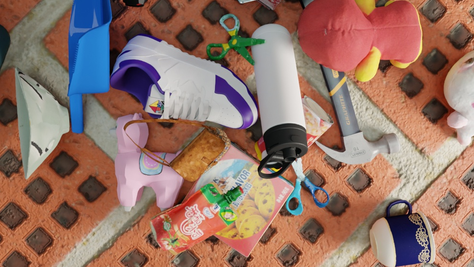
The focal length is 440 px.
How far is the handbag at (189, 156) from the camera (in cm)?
63.6
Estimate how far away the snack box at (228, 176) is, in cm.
74.2
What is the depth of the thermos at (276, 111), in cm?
68.4
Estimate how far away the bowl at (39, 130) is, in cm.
68.0
